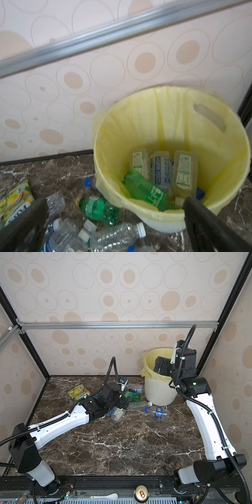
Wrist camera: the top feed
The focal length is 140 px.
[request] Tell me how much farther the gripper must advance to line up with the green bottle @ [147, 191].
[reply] The approach depth from the fingertips to the green bottle @ [147, 191] is about 17.1cm.
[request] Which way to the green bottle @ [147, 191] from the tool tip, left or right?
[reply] With the gripper as reference, the green bottle @ [147, 191] sits to the right.
